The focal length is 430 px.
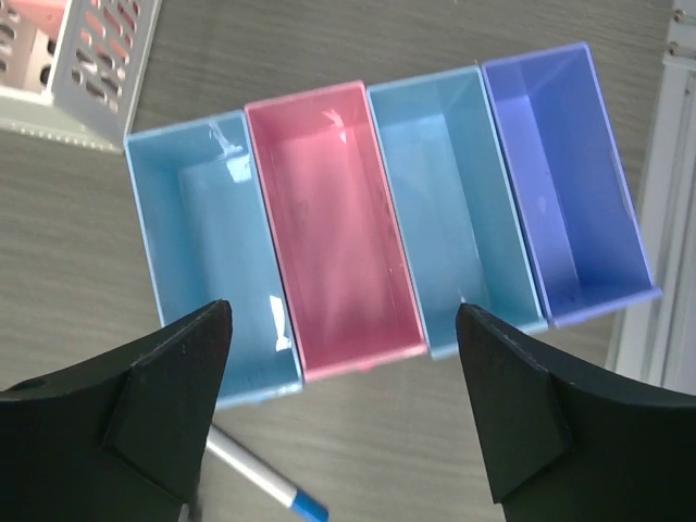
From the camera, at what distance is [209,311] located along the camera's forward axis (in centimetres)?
13.0

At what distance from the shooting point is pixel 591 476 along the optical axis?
0.221 feet

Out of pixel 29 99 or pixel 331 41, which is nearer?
pixel 29 99

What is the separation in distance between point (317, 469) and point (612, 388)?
28.6 centimetres

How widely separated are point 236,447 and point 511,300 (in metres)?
0.23

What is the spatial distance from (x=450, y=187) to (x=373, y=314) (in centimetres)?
11.6

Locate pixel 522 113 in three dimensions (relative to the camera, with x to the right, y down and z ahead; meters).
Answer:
(0.139, -0.118, 0.339)

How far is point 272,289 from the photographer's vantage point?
1.051 ft

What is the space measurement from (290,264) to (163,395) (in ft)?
0.67

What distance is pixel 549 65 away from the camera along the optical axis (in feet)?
0.94

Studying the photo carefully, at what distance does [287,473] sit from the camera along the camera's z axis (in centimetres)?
31.6

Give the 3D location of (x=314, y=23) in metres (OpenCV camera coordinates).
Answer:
(-0.027, -0.187, 0.333)

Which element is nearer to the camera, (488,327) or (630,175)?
(488,327)

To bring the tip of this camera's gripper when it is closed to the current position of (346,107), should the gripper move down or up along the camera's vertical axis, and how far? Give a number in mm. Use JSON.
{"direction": "up", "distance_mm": 122}

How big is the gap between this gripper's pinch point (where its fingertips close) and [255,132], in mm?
157

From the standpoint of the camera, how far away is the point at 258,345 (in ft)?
1.04

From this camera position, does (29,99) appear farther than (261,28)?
No

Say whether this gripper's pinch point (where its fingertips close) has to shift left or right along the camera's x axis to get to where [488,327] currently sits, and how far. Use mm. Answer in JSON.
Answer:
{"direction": "right", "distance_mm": 41}

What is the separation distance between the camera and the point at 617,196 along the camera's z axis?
0.905 ft

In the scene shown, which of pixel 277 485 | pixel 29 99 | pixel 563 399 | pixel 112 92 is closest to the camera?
pixel 563 399

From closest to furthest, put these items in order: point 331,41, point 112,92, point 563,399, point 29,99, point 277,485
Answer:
point 563,399 → point 29,99 → point 112,92 → point 277,485 → point 331,41

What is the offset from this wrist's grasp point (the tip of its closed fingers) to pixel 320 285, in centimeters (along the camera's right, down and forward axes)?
(-1.9, 0.1, 17.4)

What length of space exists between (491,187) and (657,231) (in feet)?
0.60

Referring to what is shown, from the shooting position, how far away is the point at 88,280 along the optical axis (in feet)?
1.02

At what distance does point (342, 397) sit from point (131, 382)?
253 mm

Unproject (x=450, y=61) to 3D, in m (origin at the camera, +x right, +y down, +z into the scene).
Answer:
(0.081, -0.159, 0.338)

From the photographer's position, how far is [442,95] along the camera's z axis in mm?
293
